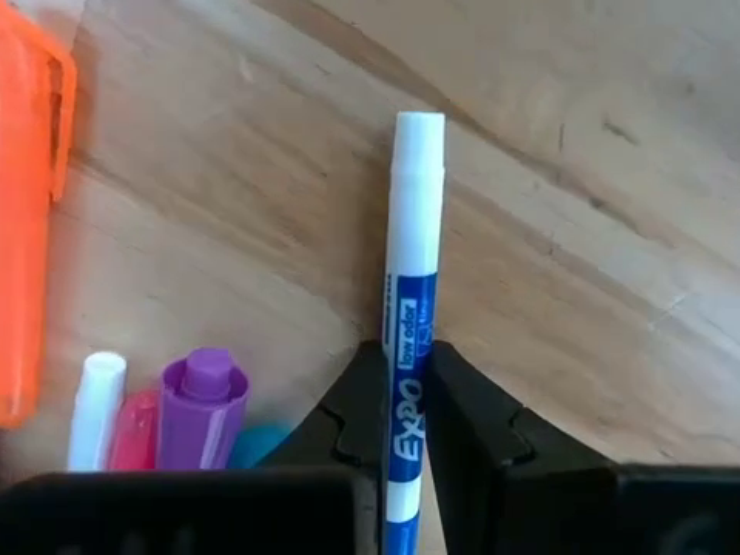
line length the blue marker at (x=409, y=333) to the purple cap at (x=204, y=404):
4.3 centimetres.
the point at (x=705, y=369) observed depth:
10.8 centimetres.
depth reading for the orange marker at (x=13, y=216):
8.9 centimetres.
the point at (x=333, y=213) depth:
9.8 centimetres.
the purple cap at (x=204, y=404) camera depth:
9.7 centimetres.
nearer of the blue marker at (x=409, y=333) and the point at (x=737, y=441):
The blue marker at (x=409, y=333).
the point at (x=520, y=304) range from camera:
10.3 centimetres.
